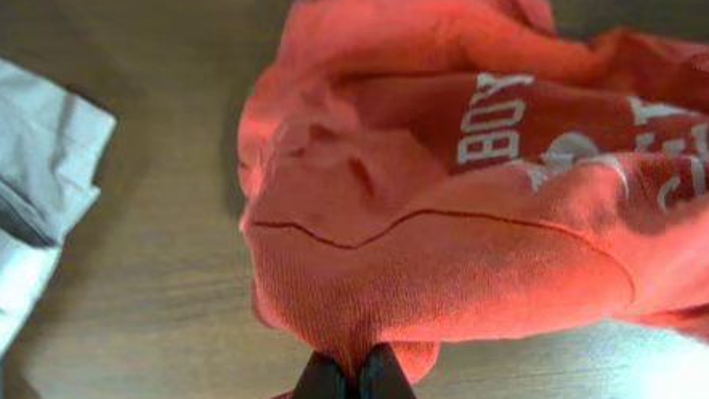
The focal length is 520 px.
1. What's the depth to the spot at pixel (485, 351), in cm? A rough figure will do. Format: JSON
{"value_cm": 37}
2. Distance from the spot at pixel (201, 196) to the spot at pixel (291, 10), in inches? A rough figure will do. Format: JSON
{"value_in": 6}
